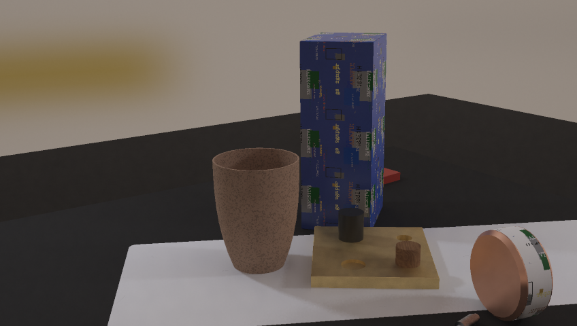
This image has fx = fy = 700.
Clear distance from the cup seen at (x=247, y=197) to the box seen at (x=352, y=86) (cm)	6.9
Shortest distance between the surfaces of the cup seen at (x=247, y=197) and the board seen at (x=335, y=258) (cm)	2.6
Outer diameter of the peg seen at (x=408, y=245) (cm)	2.6
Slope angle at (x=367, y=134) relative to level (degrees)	90
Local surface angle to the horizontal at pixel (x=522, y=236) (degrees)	16
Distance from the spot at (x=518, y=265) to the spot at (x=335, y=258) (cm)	21.4
